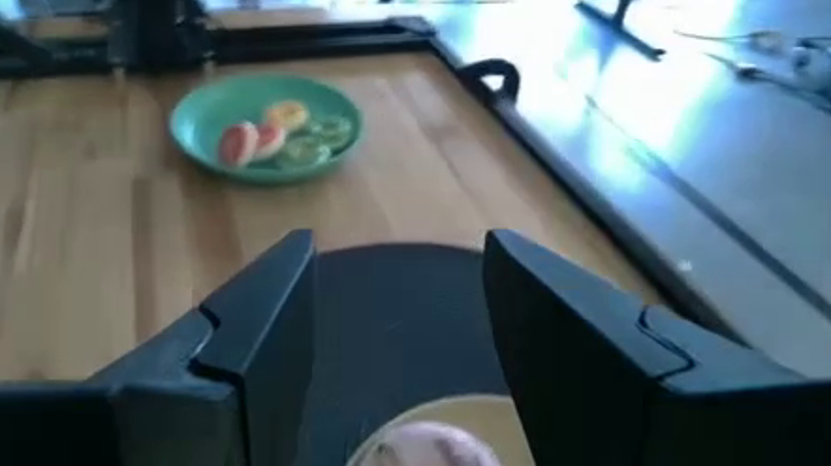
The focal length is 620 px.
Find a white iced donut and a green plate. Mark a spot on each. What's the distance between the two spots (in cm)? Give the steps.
White iced donut: pixel (423, 453), depth ≈ 32.5 cm
Green plate: pixel (232, 100), depth ≈ 69.1 cm
Offset in the image plane ≈ 27.7 cm
Depth offset = 69.1 − 32.5 = 36.6 cm
Distance = √(offset in the image plane² + depth offset²) = √(27.7² + 36.6²) = 45.9 cm
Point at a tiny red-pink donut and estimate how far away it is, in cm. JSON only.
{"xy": [239, 138], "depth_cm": 58.7}
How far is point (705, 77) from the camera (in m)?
2.926
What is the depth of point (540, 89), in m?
2.700
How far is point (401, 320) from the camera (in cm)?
46.3
